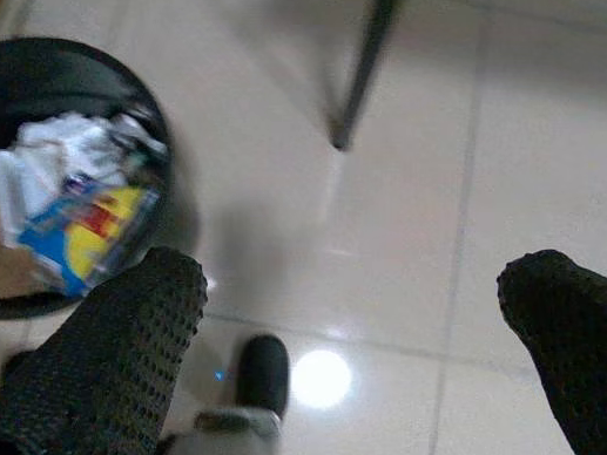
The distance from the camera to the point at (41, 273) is 47.6 centimetres.
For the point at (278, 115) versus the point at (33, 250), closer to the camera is the point at (33, 250).
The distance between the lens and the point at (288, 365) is 63.7 centimetres.
